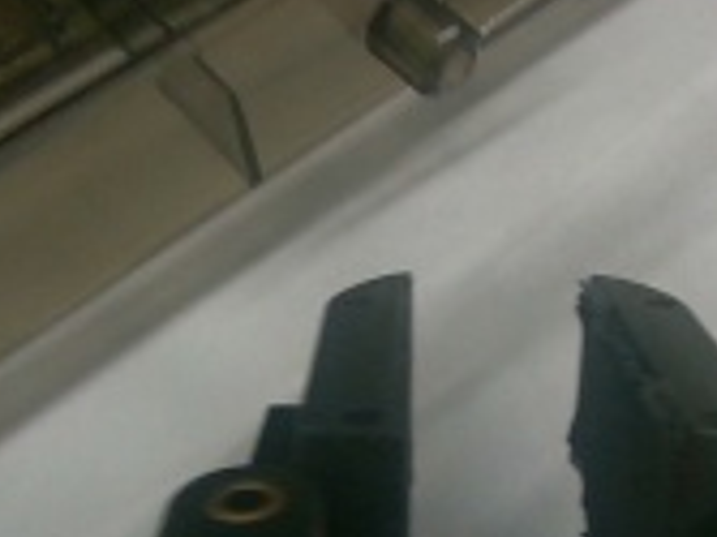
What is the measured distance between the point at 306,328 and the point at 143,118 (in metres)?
0.055

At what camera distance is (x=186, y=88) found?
0.102 metres

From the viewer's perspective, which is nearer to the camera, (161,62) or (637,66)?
(161,62)

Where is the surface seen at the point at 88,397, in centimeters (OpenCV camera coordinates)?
(-4.1, 2.0, 14.6)

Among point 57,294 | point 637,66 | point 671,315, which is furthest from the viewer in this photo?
point 637,66

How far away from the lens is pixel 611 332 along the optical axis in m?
0.091

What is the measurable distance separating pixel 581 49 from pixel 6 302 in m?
0.113

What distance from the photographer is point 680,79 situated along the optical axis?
0.545ft

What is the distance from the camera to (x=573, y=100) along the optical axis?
0.166 meters

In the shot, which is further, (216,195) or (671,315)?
(216,195)

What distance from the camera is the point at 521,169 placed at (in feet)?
0.523

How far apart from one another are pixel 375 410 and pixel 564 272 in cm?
7.7

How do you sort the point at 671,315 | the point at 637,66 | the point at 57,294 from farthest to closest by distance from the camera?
1. the point at 637,66
2. the point at 57,294
3. the point at 671,315

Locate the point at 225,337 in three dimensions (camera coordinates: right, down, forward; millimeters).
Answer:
(-21, 11, 149)

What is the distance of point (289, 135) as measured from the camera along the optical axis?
120 millimetres

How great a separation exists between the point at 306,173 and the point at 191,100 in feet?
0.198

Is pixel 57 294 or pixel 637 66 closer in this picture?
pixel 57 294

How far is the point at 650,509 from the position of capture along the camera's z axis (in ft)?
0.256

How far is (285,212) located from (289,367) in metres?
0.029

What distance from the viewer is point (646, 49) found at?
0.171 meters

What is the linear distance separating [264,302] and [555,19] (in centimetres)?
7.9

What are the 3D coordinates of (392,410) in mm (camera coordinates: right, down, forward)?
(3, 12, 79)

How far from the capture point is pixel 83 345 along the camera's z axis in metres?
0.151
